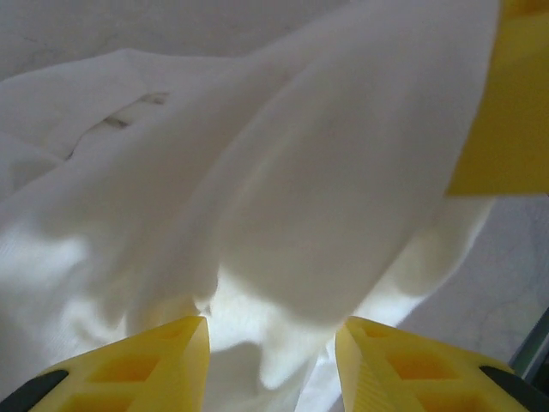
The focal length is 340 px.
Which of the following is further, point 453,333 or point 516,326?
point 516,326

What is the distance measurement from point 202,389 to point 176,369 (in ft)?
0.088

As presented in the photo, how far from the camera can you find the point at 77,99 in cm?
25.1

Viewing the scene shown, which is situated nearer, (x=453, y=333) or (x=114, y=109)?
(x=114, y=109)

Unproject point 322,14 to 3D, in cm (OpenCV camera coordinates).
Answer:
(7.3, -26.5, 45.9)

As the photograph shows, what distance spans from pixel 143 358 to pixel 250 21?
0.403 m

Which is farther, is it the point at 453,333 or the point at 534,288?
the point at 534,288

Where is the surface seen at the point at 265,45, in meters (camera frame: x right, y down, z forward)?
(-0.005, -0.186, 0.384)

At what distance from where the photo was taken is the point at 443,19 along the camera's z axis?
0.070m

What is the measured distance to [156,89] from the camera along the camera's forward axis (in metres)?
0.291

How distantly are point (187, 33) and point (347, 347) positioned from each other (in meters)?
0.350

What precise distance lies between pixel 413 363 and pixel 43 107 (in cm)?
26.6

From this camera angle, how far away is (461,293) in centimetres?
35.1

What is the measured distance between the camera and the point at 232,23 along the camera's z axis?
0.376 meters

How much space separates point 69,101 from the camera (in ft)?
0.810

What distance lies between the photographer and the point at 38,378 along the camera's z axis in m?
0.061

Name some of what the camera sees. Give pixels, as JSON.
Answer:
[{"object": "t-shirt", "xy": [292, 214]}]

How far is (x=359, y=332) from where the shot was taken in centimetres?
7.9
